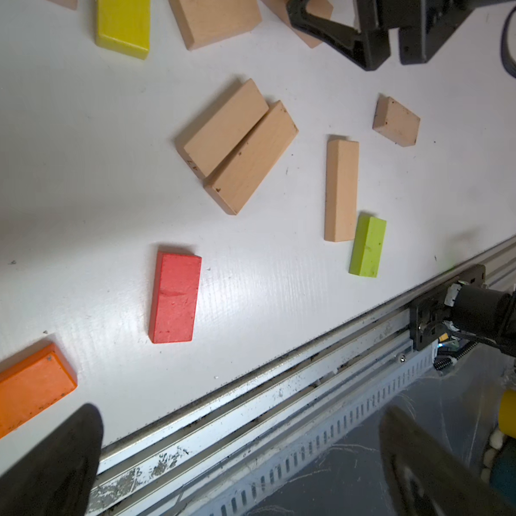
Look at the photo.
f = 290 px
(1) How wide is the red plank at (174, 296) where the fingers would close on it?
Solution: About 0.031m, judging by the image.
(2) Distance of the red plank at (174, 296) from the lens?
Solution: Depth: 0.202m.
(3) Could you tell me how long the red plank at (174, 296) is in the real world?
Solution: 0.060m end to end.
